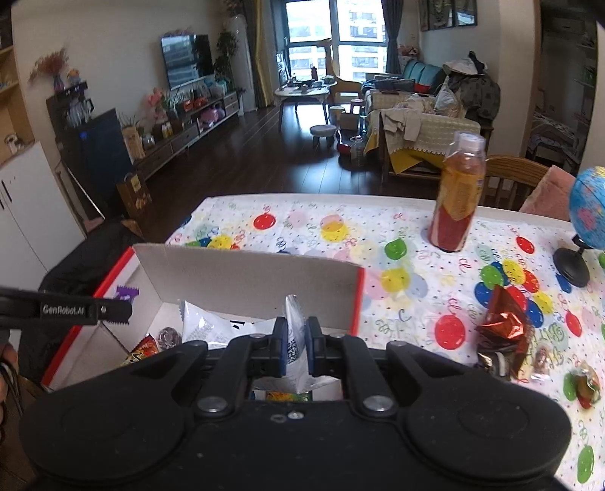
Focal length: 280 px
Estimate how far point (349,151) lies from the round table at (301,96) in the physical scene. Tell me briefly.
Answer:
Just about 1.10 meters.
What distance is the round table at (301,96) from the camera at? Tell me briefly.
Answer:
It's 2.84 meters away.
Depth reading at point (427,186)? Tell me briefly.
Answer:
1.89 meters.
